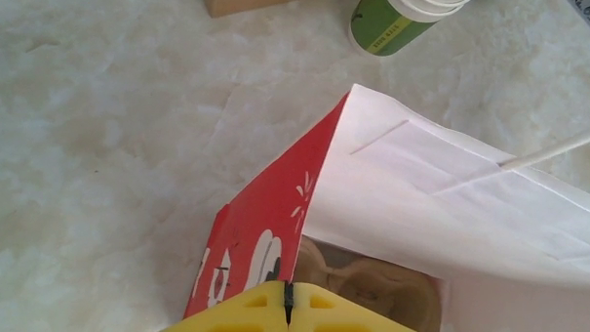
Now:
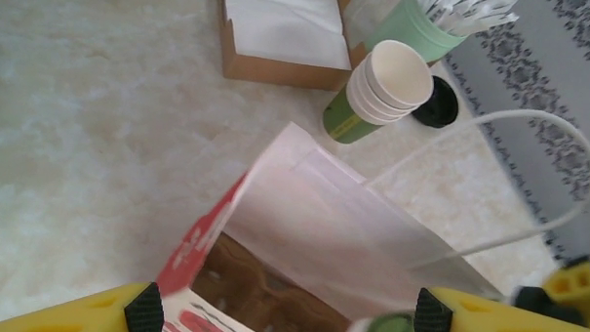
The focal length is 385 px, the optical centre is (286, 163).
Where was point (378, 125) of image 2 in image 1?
[435, 21]
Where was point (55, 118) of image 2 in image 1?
[23, 148]
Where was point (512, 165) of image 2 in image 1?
[589, 9]
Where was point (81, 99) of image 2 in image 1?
[44, 111]
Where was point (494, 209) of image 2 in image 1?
[584, 75]
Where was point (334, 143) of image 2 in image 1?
[374, 58]
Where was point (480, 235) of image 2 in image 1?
[573, 115]
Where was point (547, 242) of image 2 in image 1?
out of view
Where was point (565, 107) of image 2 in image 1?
out of view
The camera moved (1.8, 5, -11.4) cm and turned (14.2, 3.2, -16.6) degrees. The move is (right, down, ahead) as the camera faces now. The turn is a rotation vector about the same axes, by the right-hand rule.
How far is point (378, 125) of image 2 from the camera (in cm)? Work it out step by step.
Same point in image 1: (435, 21)
Lens distortion: small
With the camera's turn undone = (435, 21) rotated by (-14.2, -3.2, 16.6) degrees = (424, 164)
Parallax in x = 424 - 378 = 46 px
Pixels from centre = 424 - 286 = 138 px
Depth = (focal length * move right - pixels from centre * move ahead) / parallax = (385 * 1.8 - 138 * (-11.4)) / 46 = (693 - (-1573.2)) / 46 = 2266.2 / 46 = 49.3 cm
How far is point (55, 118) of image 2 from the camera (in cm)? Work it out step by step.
Same point in image 1: (23, 148)
Lens distortion: small
With the camera's turn undone = (23, 148) rotated by (-14.2, -3.2, 16.6) degrees = (-6, 163)
Parallax in x = -6 - 55 = -61 px
Pixels from centre = -6 - 286 = -292 px
Depth = (focal length * move right - pixels from centre * move ahead) / parallax = (385 * 1.8 - (-292) * (-11.4)) / (-61) = (693 - 3328.8) / (-61) = -2635.8 / (-61) = 43.2 cm
